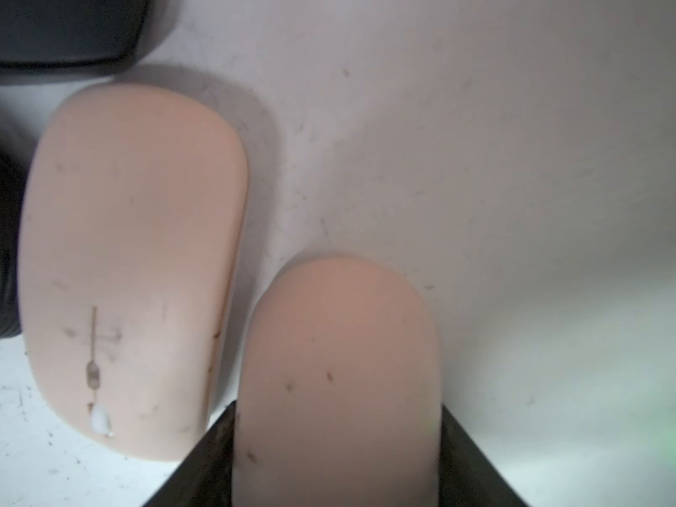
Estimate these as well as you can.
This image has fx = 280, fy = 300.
> For the spot at (522,448) and the spot at (171,35), how much farther from the camera is the first?
Approx. 2.4 cm.
> How far does the camera sit from the spot at (617,458)?
Approx. 9.4 cm.
> What depth does the camera see the spot at (241,145) at?
Approx. 7.5 cm.
> What is the true 3D distance from the spot at (617,458) to the spot at (522,448)?
Approx. 2.9 cm.
> How much distance separates the camera from the spot at (638,235)?
Approx. 7.7 cm.
